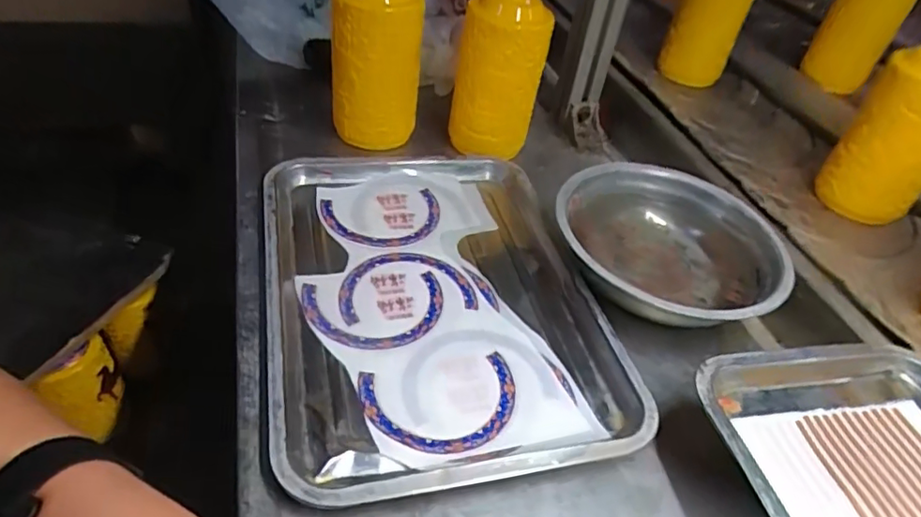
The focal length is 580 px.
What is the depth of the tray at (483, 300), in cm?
48.4
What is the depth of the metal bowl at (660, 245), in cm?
52.8
